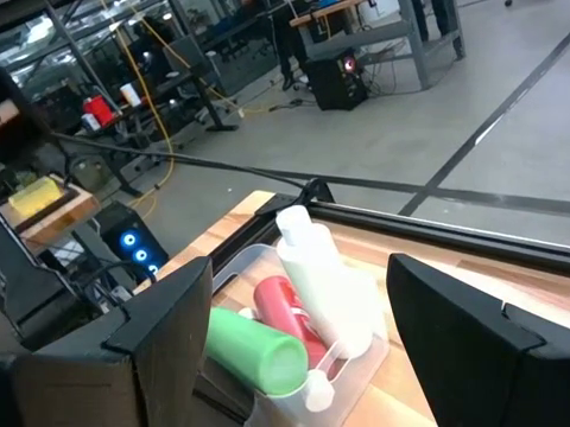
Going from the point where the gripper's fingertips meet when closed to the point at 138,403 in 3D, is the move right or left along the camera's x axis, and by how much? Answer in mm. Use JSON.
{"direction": "left", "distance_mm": 29}

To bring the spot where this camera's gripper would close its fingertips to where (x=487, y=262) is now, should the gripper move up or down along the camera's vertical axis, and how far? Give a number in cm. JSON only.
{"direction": "down", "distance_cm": 3.5}

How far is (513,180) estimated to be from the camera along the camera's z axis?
180.5 cm

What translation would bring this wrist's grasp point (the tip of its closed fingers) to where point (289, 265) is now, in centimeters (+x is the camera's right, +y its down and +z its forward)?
(-0.3, 2.6, 22.0)

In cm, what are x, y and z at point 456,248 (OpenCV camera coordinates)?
(19.6, 4.0, 44.8)

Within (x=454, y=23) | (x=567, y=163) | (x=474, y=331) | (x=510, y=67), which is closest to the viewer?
(x=474, y=331)

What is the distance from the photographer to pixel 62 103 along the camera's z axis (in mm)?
3774

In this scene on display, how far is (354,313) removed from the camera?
0.36 metres

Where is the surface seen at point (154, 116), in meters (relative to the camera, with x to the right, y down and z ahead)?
(-1.407, -1.046, 4.099)

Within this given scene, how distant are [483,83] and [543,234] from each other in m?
1.68

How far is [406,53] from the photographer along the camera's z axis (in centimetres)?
322.0

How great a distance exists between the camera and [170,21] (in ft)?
14.17

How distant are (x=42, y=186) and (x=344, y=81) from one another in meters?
2.49

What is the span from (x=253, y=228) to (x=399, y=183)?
5.570ft

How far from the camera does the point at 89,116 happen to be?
3536 mm

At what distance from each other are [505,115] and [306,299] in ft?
7.94

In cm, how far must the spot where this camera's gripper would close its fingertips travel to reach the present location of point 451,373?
4.4

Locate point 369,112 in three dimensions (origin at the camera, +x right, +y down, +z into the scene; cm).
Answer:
(70.4, -84.6, 322.5)

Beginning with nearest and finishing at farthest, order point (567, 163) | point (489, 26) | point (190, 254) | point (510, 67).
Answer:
point (190, 254) < point (567, 163) < point (510, 67) < point (489, 26)

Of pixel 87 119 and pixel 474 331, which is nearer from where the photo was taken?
pixel 474 331

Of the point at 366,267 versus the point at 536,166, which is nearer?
the point at 366,267

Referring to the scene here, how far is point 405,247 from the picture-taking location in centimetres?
48.8

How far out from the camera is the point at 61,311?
428 mm

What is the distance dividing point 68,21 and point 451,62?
11.911 feet

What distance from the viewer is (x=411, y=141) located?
2.52m

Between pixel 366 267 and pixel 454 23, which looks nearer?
pixel 366 267

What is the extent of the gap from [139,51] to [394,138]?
2996mm
